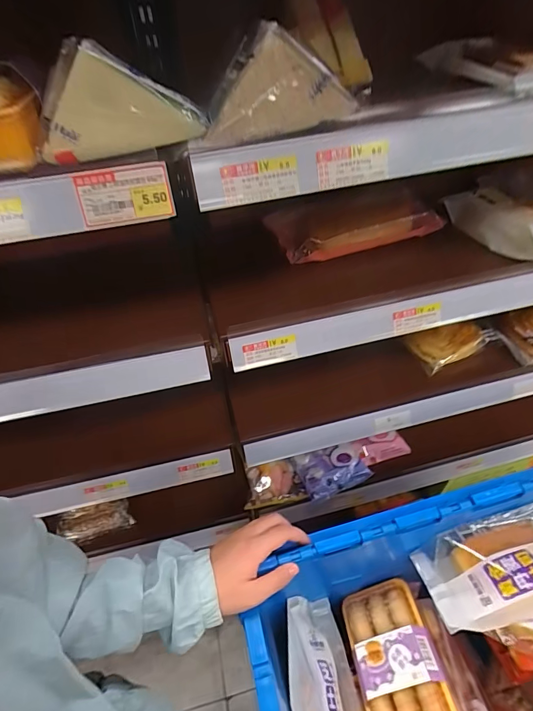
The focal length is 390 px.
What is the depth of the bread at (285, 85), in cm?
31.7
